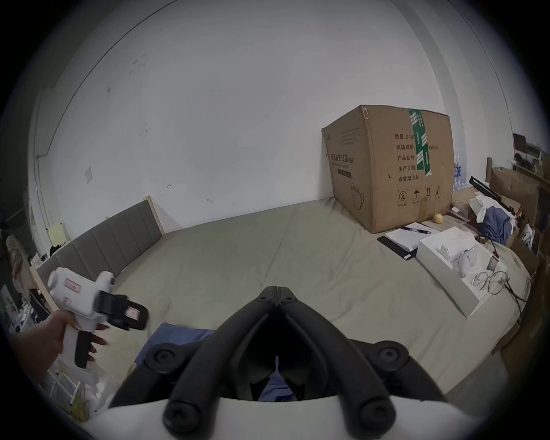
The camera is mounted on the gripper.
How distant is the surface at (254, 276) from the surface at (301, 181)?
31.4 in

How distant is the surface at (304, 209) from the surface at (379, 297)?
29.2 in

How distant is the surface at (158, 131) from the surface at (231, 222)?
39.2 in

Is the surface at (175, 159) or is the surface at (379, 297) the farther one from the camera?
the surface at (175, 159)

Checking: how far is the surface at (254, 276) from my camera right now?
20.6 in

I want to know how far the surface at (158, 131) is from the camera.
38.7 in

Please report the distance between the lens and the surface at (301, 181).
44.1 in

